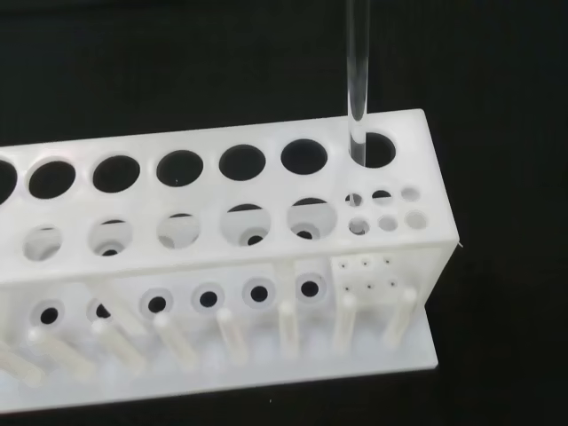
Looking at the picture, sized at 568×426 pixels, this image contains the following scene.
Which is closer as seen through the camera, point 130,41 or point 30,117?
point 30,117

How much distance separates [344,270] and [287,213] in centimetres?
7.7

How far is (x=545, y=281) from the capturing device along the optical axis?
308 mm

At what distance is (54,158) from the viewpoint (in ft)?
0.825

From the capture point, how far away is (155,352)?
0.286 meters

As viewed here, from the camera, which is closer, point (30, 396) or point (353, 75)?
point (353, 75)

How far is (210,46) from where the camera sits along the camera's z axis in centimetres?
40.7

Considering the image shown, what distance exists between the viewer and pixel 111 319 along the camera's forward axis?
0.297 m

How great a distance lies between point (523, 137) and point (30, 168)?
0.294 m

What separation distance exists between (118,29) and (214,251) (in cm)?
26.8

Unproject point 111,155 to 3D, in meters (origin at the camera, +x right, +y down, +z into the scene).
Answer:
(-0.081, -0.027, 0.252)

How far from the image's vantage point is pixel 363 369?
282 millimetres

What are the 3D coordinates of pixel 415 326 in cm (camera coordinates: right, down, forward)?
(6.9, 6.0, 29.0)

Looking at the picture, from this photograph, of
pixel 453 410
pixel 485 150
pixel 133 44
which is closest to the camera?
pixel 453 410

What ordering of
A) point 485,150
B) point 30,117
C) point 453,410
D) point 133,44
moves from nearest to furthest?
point 453,410, point 485,150, point 30,117, point 133,44

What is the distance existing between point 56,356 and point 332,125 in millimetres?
167

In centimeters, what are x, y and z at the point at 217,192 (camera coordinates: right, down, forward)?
(-3.0, -0.9, 23.9)

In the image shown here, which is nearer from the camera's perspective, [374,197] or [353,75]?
[353,75]

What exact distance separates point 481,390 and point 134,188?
0.653ft

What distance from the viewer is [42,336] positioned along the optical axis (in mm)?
230

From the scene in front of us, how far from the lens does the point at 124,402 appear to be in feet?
0.921

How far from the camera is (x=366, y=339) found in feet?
0.943

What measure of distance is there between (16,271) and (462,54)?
326mm
